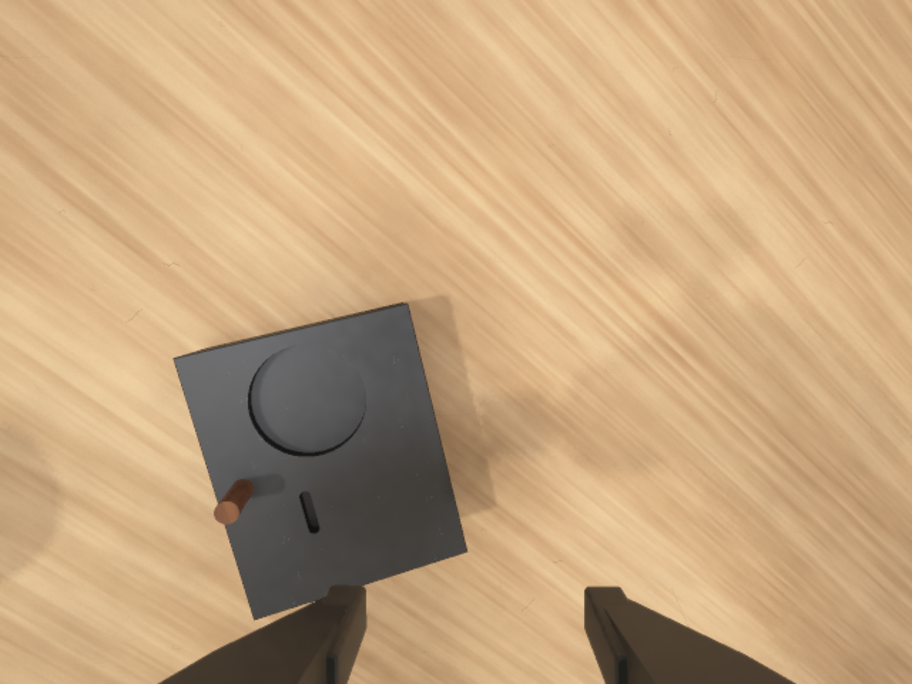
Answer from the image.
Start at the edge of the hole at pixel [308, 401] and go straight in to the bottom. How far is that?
5 mm
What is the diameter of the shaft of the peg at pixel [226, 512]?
8 mm
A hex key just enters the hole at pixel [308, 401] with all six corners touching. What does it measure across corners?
41 mm
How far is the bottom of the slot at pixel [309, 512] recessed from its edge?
6 mm
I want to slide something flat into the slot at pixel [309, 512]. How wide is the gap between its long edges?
4 mm
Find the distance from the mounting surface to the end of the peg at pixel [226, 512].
19 mm
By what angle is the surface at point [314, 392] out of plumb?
90°
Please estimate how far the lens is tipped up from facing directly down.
11°
